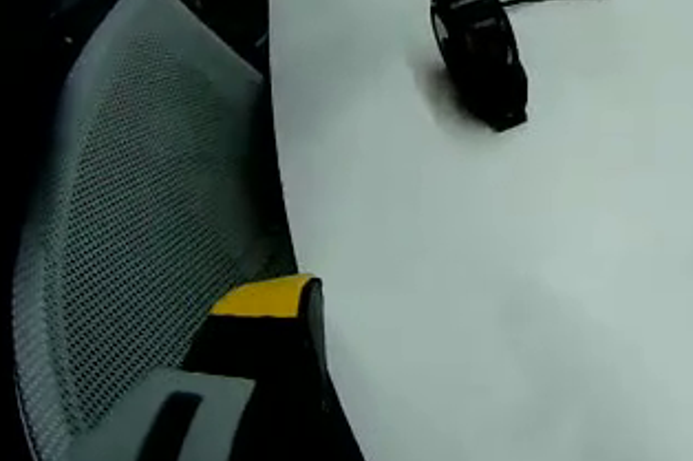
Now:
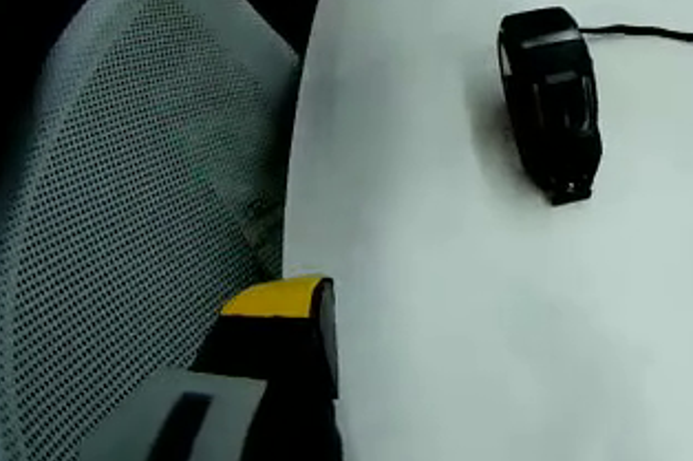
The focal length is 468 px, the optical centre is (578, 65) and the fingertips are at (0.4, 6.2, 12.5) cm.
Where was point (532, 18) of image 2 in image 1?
out of view
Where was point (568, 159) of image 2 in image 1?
[501, 91]
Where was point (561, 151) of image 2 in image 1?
[493, 82]
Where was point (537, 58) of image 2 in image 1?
[463, 14]
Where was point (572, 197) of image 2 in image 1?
[511, 122]
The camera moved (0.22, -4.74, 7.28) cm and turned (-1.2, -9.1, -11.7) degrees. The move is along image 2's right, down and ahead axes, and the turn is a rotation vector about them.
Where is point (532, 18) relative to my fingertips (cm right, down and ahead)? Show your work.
In image 1: out of view, so can't triangulate
Depth: about 26.7 cm
Right of the camera = (x - centre x) * depth / focal length = (532 - 578) * 26.7 / 468 = -2.6 cm
Down from the camera = (y - centre y) * depth / focal length = (18 - 65) * 26.7 / 468 = -2.7 cm
From the fingertips = (right, down, depth) - fingertips = (-2.6, -2.7, 26.7) - (0.4, 6.2, 12.5) = (-3.0, -8.9, 14.2) cm
Is that point where the fingertips would close? no
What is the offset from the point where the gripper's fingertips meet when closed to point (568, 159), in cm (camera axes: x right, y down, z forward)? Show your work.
In image 1: (501, 91)
Lens distortion: small
Without the rotation = (501, 91) rotated by (1.2, 9.1, 11.7) degrees = (573, 73)
Parallax in y = 73 - 159 = -86 px
Pixels from centre = 73 - 65 = 8 px
Depth = (focal length * move down - pixels from centre * move ahead) / parallax = (468 * (-4.74) - 8 * 7.28) / (-86) = (-2218.32 - 58.24) / (-86) = -2276.56 / (-86) = 26.5 cm
Right of the camera = (x - centre x) * depth / focal length = (568 - 578) * 26.5 / 468 = -0.6 cm
Down from the camera = (y - centre y) * depth / focal length = (159 - 65) * 26.5 / 468 = 5.3 cm
From the fingertips = (right, down, depth) - fingertips = (-0.6, 5.3, 26.5) - (0.4, 6.2, 12.5) = (-1.0, -0.9, 14.0) cm
Is that point where the fingertips would close? no
